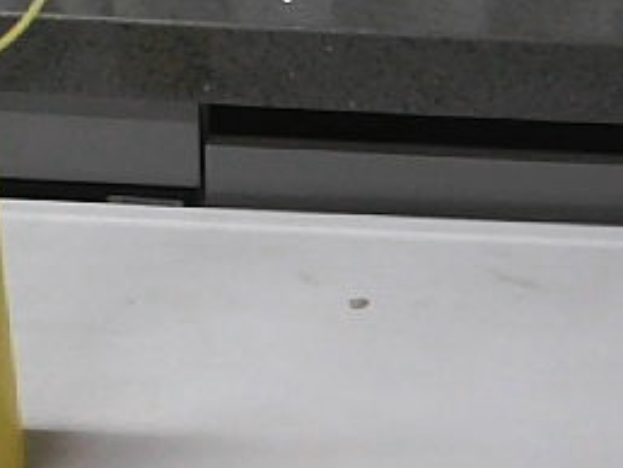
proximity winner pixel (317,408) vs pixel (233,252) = pixel (317,408)
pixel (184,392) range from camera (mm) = 455
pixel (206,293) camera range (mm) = 525
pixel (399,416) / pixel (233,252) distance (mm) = 149
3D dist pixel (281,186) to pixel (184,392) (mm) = 179
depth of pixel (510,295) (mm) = 528
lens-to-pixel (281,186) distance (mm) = 609
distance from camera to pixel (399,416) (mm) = 444
